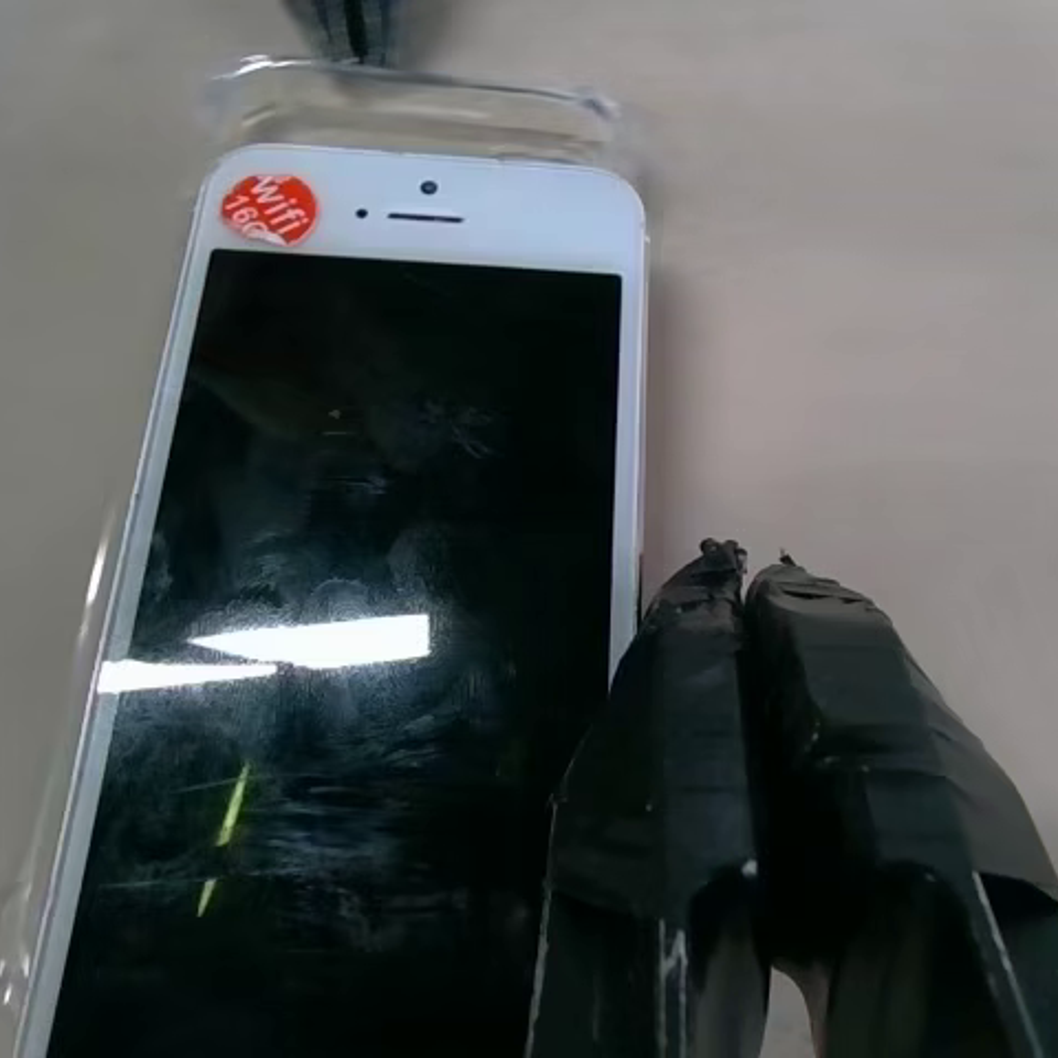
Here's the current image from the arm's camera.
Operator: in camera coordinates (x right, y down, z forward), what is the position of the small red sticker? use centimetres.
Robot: (-4.7, -3.9, 10.5)
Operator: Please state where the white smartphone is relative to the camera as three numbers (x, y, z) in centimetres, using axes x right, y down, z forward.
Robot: (-3.0, 1.0, 9.3)
